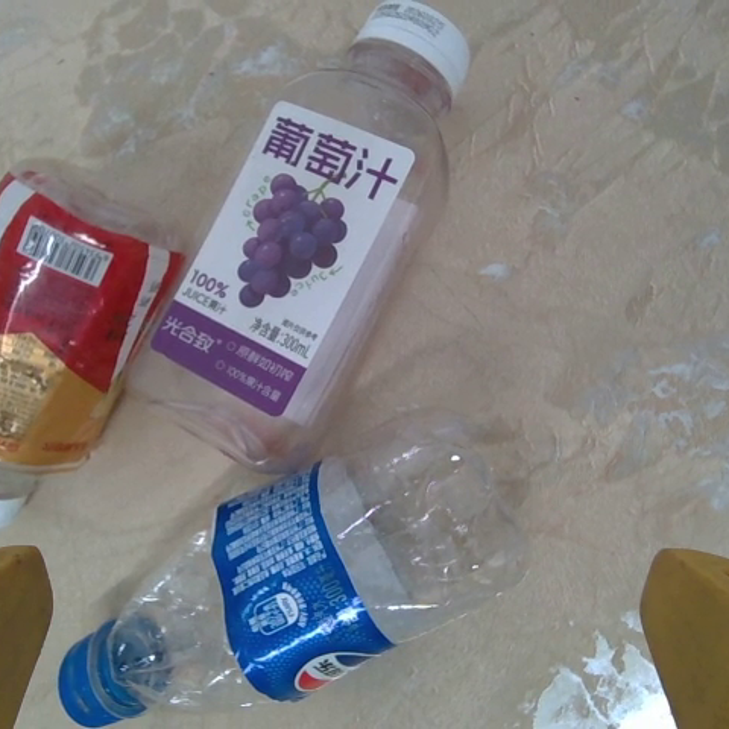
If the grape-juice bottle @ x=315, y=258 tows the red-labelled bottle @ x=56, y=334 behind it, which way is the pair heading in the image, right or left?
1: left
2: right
2: right
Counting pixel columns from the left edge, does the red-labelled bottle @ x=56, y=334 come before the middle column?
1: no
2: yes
2: yes
